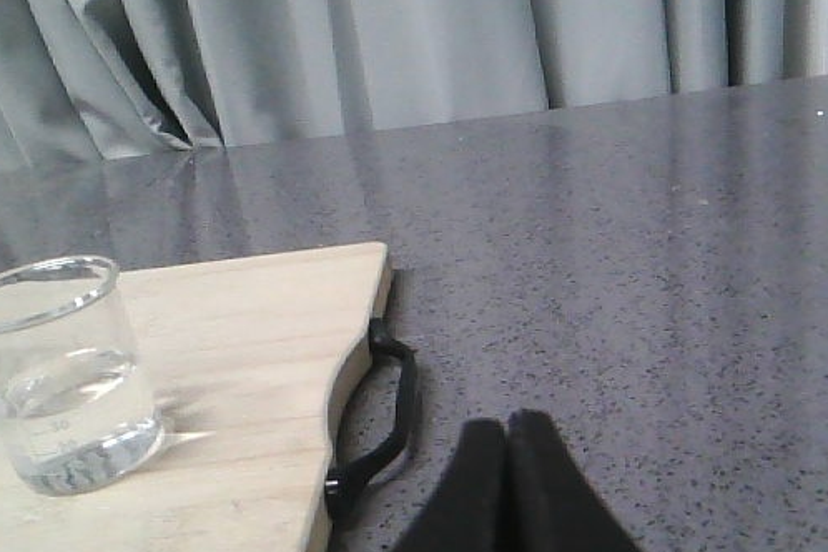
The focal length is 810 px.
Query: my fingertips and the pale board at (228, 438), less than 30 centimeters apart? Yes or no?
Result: Yes
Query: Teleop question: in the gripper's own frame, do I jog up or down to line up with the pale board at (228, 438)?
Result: Down
